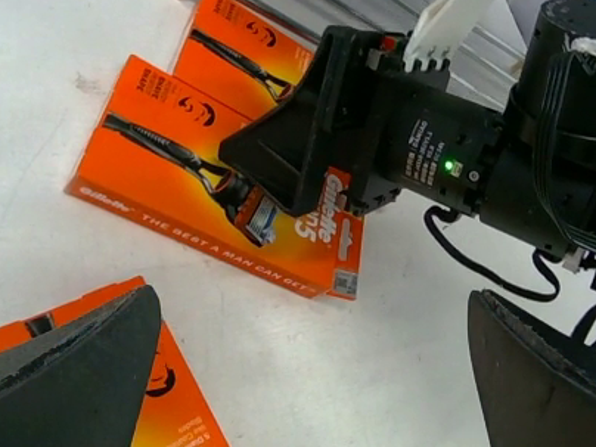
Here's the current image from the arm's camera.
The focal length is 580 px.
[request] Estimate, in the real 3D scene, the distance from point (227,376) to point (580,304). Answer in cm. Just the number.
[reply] 43.5
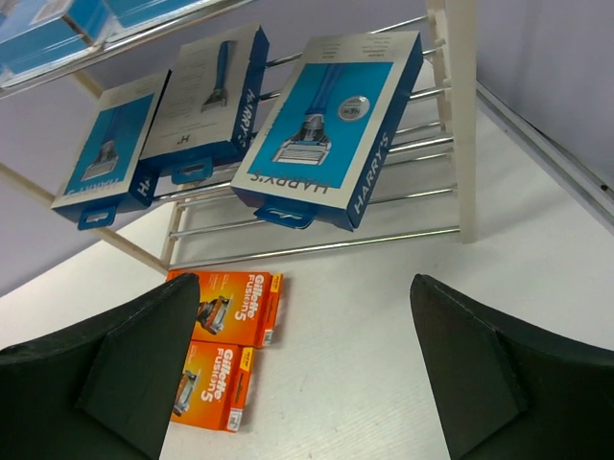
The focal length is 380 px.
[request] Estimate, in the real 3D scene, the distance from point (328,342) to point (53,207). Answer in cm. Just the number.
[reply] 35.0
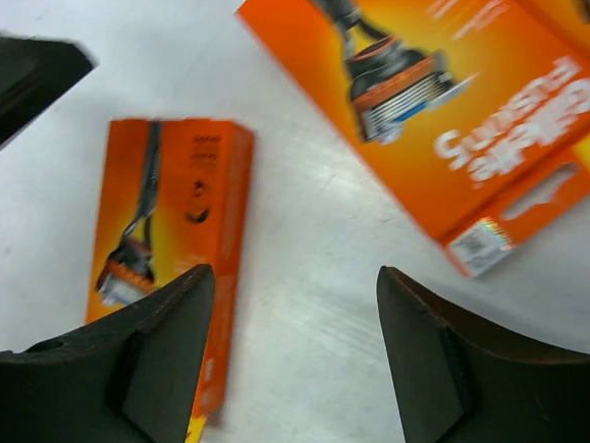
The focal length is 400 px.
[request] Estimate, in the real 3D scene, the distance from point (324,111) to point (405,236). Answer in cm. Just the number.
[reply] 7.9
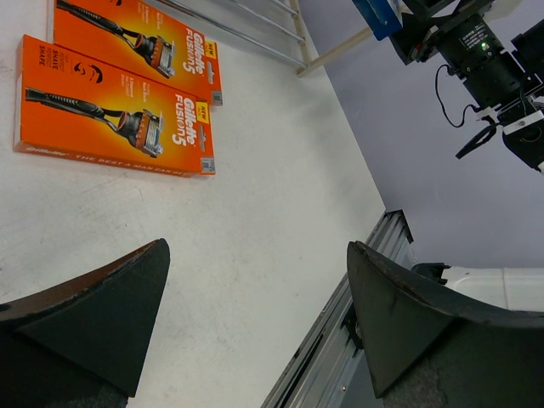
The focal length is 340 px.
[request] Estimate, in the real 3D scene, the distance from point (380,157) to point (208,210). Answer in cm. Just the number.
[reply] 56.6
